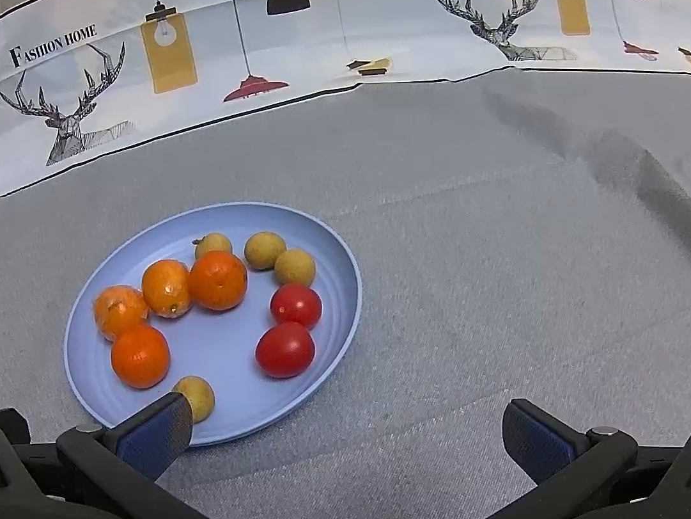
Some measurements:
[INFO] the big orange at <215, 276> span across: 38 mm
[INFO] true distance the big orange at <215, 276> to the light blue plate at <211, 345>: 43 mm
